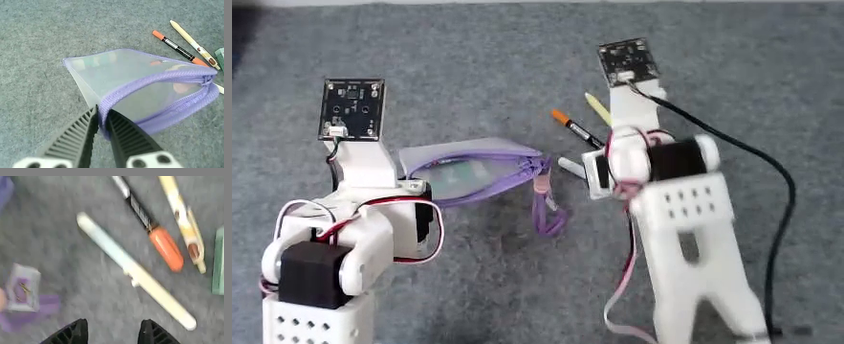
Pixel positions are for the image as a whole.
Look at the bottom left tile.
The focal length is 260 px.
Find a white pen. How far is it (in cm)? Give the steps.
Pixel: (134, 271)
Opposite edges: (76, 217), (193, 329)
Size in the image = √((193 − 76)² + (329 − 217)²) = 162 px
Actual size ≈ 14.8 cm
Distance = focal length × actual size / size in the image = 260 × 14.8 / 162 = 23.8 cm
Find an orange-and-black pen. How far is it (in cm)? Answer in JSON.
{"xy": [136, 207], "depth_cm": 23.6}
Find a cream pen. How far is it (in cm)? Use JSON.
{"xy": [178, 209], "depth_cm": 23.3}
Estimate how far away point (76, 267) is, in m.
0.24
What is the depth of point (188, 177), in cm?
24.4
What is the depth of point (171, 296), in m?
0.23
